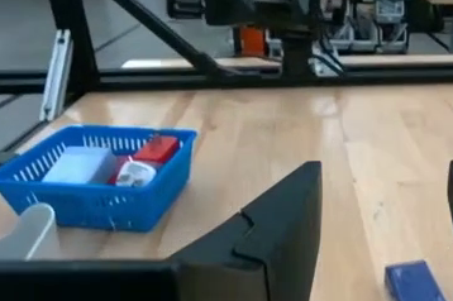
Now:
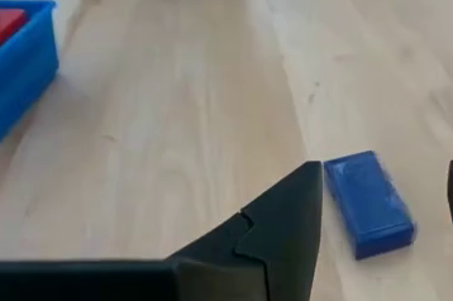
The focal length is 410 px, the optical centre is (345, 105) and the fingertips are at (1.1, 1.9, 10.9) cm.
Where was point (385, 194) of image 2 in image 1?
[433, 295]
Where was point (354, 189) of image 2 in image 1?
[408, 288]
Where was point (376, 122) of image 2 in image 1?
[428, 238]
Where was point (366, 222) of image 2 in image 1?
out of view
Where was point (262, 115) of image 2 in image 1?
[337, 227]
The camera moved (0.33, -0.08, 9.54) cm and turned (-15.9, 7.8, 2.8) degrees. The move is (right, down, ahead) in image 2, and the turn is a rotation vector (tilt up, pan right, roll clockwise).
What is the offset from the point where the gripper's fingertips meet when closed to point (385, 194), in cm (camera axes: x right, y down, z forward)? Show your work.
Match in image 1: (433, 295)
Lens distortion: small, but the shift is too small to rely on once the turn is undone
Estimated depth ≈ 22.8 cm
Right of the camera = (x - centre x) * depth / focal length = (385 - 345) * 22.8 / 410 = 2.2 cm
Down from the camera = (y - centre y) * depth / focal length = (194 - 105) * 22.8 / 410 = 4.9 cm
Offset = (right, down, depth) - fingertips = (2.2, 4.9, 22.8) - (1.1, 1.9, 10.9) = (1.1, 3.0, 11.9) cm
Between the fingers? no
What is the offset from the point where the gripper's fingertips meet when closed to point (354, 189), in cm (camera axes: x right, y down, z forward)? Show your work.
Match in image 1: (408, 288)
Lens distortion: small, but the shift is too small to rely on once the turn is undone
Estimated depth ≈ 23.1 cm
Right of the camera = (x - centre x) * depth / focal length = (354 - 345) * 23.1 / 410 = 0.5 cm
Down from the camera = (y - centre y) * depth / focal length = (189 - 105) * 23.1 / 410 = 4.7 cm
Offset = (right, down, depth) - fingertips = (0.5, 4.7, 23.1) - (1.1, 1.9, 10.9) = (-0.6, 2.8, 12.2) cm
Between the fingers? no
